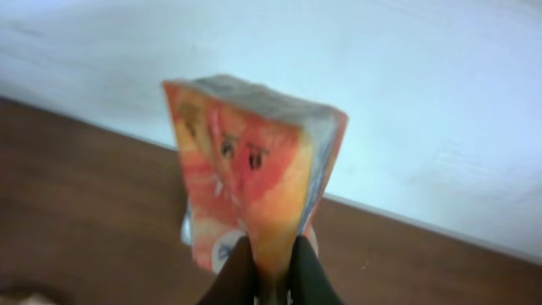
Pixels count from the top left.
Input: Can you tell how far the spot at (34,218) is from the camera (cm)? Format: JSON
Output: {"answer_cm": 38.4}
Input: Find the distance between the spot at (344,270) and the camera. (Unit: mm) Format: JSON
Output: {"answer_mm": 423}
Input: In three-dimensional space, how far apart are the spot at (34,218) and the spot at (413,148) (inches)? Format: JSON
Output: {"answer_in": 21.0}
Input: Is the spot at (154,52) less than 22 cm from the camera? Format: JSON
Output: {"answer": false}
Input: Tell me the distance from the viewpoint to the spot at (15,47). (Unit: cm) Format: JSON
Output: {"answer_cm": 38.7}
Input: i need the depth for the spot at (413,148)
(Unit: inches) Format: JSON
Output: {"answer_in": 14.3}
